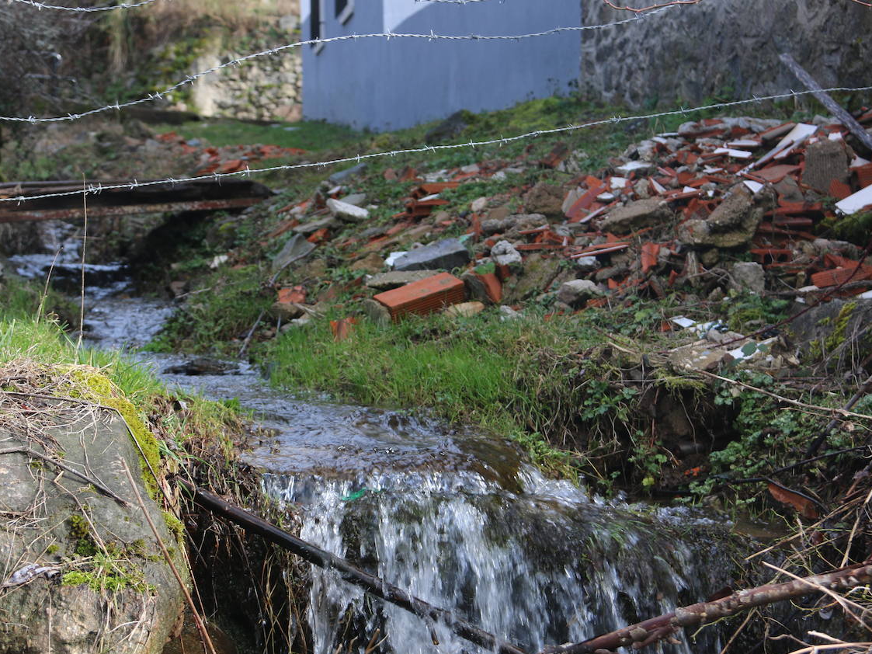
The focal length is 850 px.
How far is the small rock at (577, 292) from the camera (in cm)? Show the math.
Edges: (556, 293), (604, 293)
Physical span ≈ 33.6 cm
Apparent span = 604 − 556 = 48 px
Distance = focal length × physical span / apparent span = 850 × 33.6 / 48 = 595.0 cm
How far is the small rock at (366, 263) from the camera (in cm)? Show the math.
Edges: (354, 272), (382, 257)
Physical span ≈ 27.8 cm
Apparent span = √((382 − 354)² + (272 − 257)²) = 32 px
Distance = focal length × physical span / apparent span = 850 × 27.8 / 32 = 738.4 cm
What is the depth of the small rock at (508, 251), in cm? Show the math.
Edges: (490, 254), (521, 254)
Physical span ≈ 24.1 cm
Apparent span = 521 − 490 = 31 px
Distance = focal length × physical span / apparent span = 850 × 24.1 / 31 = 660.8 cm
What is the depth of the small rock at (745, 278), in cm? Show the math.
Edges: (729, 278), (765, 278)
Physical span ≈ 23.4 cm
Apparent span = 765 − 729 = 36 px
Distance = focal length × physical span / apparent span = 850 × 23.4 / 36 = 552.5 cm
